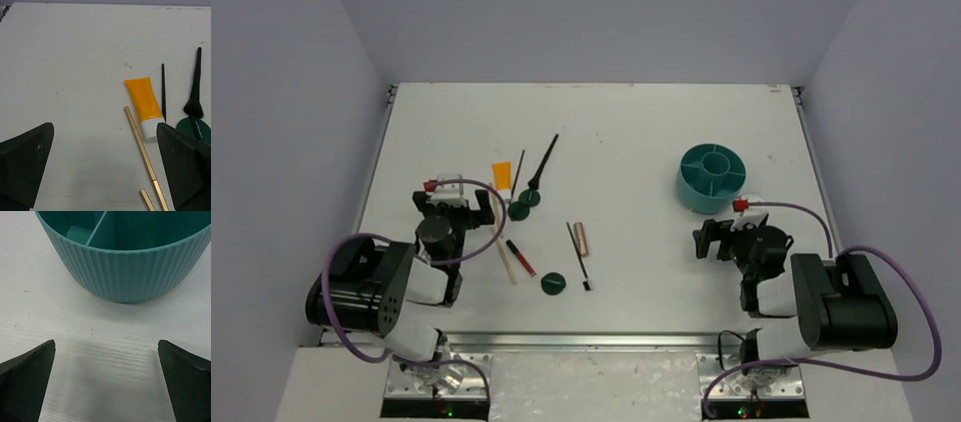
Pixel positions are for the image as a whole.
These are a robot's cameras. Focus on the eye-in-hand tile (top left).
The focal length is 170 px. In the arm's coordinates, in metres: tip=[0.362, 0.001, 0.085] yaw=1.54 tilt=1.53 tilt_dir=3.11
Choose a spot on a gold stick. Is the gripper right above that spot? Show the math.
Gold stick: at (145, 156)
Where the gripper would land: (106, 162)
Error right in the picture ≈ 0.050 m
Error up in the picture ≈ 0.006 m
Picture right, in the arm's axes = (cos(yaw), sin(yaw)) = (cos(1.54), sin(1.54)) = (0.031, 1.000)
Picture up, in the arm's axes = (-sin(yaw), cos(yaw)) = (-1.000, 0.031)
Move = error right * picture right + error up * picture up = 0.050 * (0.031, 1.000) + 0.006 * (-1.000, 0.031) = (-0.004, 0.050) m
Goal = tip + move = (0.362, 0.001) + (-0.004, 0.050) = (0.358, 0.051) m
Distance to move = sqrt((-0.004)^2 + 0.050^2) = 0.050 m
Lined up (within 0.02 m)? 0.050 >= 0.02, so no
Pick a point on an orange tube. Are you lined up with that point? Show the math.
Orange tube: at (144, 105)
Where the gripper would land: (106, 162)
Error right in the picture ≈ 0.057 m
Error up in the picture ≈ 0.080 m
Picture right, in the arm's axes = (cos(yaw), sin(yaw)) = (cos(1.54), sin(1.54)) = (0.031, 1.000)
Picture up, in the arm's axes = (-sin(yaw), cos(yaw)) = (-1.000, 0.031)
Move = error right * picture right + error up * picture up = 0.057 * (0.031, 1.000) + 0.080 * (-1.000, 0.031) = (-0.078, 0.059) m
Goal = tip + move = (0.362, 0.001) + (-0.078, 0.059) = (0.284, 0.060) m
Distance to move = sqrt((-0.078)^2 + 0.059^2) = 0.098 m
Lined up (within 0.02 m)? 0.098 >= 0.02, so no
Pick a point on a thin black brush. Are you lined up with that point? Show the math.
Thin black brush: at (163, 93)
Where the gripper would land: (106, 162)
Error right in the picture ≈ 0.094 m
Error up in the picture ≈ 0.113 m
Picture right, in the arm's axes = (cos(yaw), sin(yaw)) = (cos(1.54), sin(1.54)) = (0.031, 1.000)
Picture up, in the arm's axes = (-sin(yaw), cos(yaw)) = (-1.000, 0.031)
Move = error right * picture right + error up * picture up = 0.094 * (0.031, 1.000) + 0.113 * (-1.000, 0.031) = (-0.110, 0.098) m
Goal = tip + move = (0.362, 0.001) + (-0.110, 0.098) = (0.252, 0.099) m
Distance to move = sqrt((-0.110)^2 + 0.098^2) = 0.147 m
Lined up (within 0.02 m)? 0.147 >= 0.02, so no
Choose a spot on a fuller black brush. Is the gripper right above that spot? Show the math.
Fuller black brush: at (194, 87)
Where the gripper would land: (106, 162)
Error right in the picture ≈ 0.146 m
Error up in the picture ≈ 0.122 m
Picture right, in the arm's axes = (cos(yaw), sin(yaw)) = (cos(1.54), sin(1.54)) = (0.031, 1.000)
Picture up, in the arm's axes = (-sin(yaw), cos(yaw)) = (-1.000, 0.031)
Move = error right * picture right + error up * picture up = 0.146 * (0.031, 1.000) + 0.122 * (-1.000, 0.031) = (-0.117, 0.150) m
Goal = tip + move = (0.362, 0.001) + (-0.117, 0.150) = (0.245, 0.151) m
Distance to move = sqrt((-0.117)^2 + 0.150^2) = 0.190 m
Lined up (within 0.02 m)? 0.190 >= 0.02, so no
